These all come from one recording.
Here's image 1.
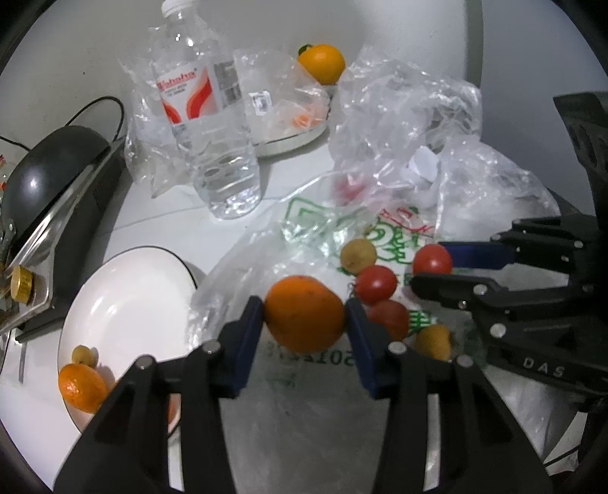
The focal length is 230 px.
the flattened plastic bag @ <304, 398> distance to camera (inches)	4.6
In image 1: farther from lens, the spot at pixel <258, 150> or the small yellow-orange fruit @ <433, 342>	spot at pixel <258, 150>
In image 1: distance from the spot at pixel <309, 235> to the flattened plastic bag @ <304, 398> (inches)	4.5
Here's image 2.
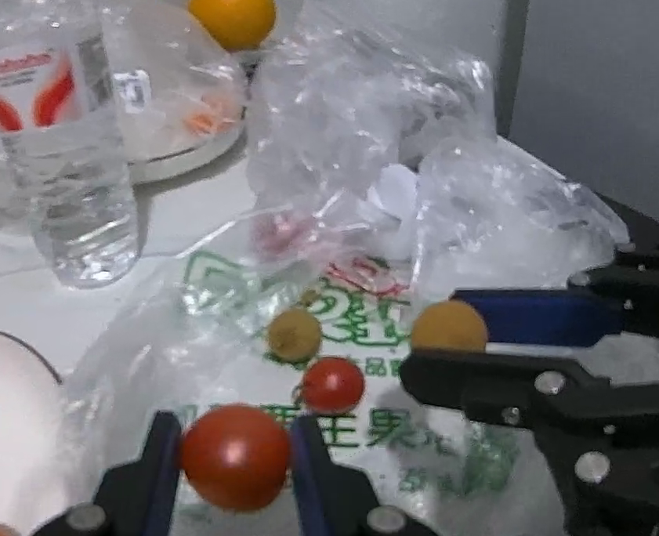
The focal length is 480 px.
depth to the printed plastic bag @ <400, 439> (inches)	8.2
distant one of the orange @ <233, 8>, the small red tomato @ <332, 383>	orange
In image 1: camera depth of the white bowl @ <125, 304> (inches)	6.5
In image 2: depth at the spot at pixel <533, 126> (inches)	23.9
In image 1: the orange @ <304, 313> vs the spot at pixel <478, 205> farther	spot at pixel <478, 205>
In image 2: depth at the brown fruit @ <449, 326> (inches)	5.7
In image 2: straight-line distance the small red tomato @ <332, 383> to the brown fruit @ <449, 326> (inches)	3.1
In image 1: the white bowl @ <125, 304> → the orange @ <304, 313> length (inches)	7.0
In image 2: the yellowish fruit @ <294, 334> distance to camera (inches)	9.0
